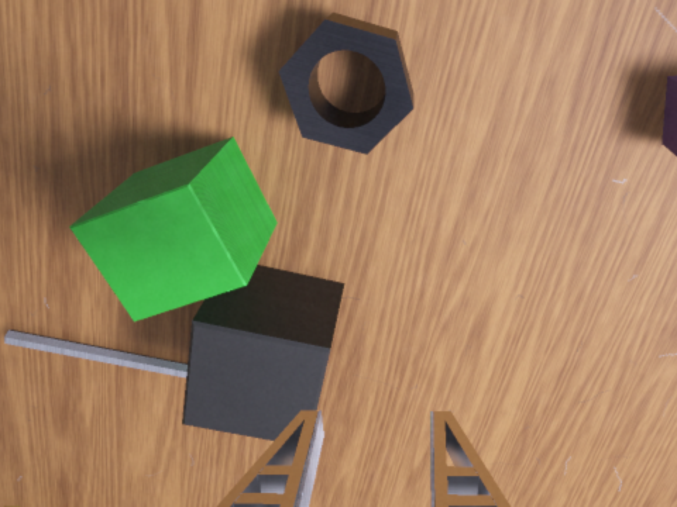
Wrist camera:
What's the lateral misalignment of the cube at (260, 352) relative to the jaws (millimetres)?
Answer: 47 mm left
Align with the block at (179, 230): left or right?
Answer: Left
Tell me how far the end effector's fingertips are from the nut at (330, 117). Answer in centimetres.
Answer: 11.6 cm
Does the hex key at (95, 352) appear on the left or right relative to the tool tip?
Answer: Left
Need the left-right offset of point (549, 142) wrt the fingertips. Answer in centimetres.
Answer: 5.5 cm right
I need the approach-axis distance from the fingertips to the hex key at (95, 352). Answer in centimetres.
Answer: 11.7 cm
